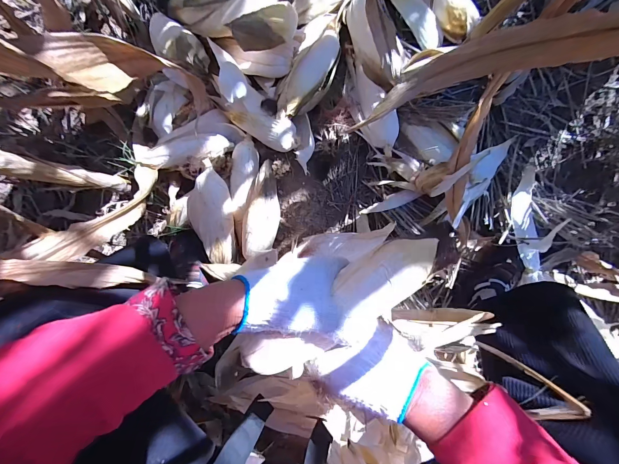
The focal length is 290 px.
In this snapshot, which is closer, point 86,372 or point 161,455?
point 86,372

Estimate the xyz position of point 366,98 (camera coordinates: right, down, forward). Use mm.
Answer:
(122, -285, 629)

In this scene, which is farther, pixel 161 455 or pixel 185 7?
pixel 185 7

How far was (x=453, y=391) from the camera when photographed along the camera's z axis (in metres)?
0.270

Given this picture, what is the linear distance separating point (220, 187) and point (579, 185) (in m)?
0.818

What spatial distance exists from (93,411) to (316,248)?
424 mm

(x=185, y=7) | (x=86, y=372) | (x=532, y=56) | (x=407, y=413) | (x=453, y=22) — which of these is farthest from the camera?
(x=453, y=22)

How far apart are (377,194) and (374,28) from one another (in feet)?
0.986

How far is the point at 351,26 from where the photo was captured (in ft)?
1.939

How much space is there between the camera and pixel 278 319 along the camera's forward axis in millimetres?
246

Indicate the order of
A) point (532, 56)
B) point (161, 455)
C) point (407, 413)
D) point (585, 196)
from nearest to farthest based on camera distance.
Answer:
point (407, 413) → point (161, 455) → point (532, 56) → point (585, 196)

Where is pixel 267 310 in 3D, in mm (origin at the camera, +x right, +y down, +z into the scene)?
(-35, 65, 244)

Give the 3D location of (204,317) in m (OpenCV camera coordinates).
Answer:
(-0.083, 0.068, 0.233)

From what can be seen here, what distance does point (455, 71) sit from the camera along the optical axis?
1.335 ft

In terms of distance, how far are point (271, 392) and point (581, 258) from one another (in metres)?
0.743

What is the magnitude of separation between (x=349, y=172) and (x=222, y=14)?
1.225ft

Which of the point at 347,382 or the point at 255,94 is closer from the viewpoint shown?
the point at 347,382

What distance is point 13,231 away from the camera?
1.892ft

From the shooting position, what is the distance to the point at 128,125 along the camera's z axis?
59.3 cm

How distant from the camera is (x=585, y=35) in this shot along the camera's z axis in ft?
0.998

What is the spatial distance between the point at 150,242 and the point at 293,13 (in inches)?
18.30

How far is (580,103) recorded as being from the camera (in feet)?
2.208

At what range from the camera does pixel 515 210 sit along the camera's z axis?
2.011 feet
